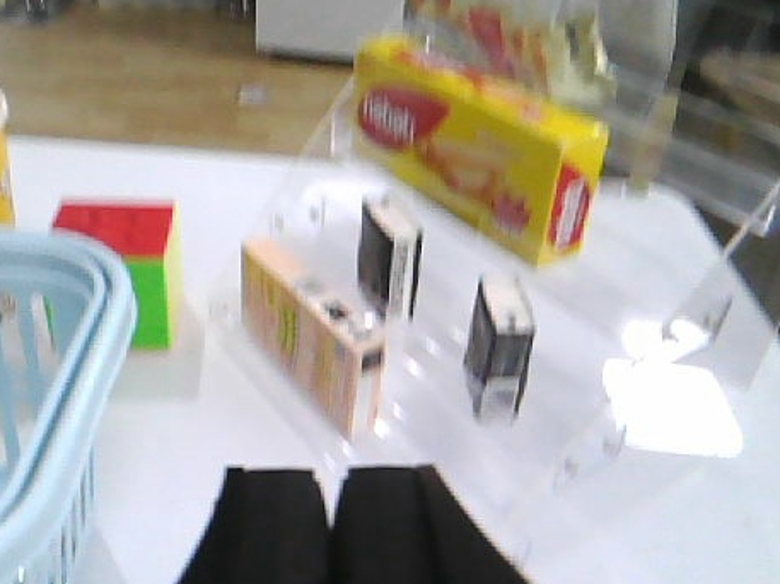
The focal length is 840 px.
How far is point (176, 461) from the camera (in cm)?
55.8
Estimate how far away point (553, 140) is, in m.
0.46
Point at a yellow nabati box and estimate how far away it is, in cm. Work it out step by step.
Position in the image: (509, 159)
Endpoints: (444, 205), (500, 79)
Size in pixels = √((500 - 444)² + (205 - 79)²) = 138 px
True size ≈ 8.6 cm
Depth = focal length · true size / size in pixels = 840 · 8.6 / 138 = 52.3 cm
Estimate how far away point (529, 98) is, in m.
0.50
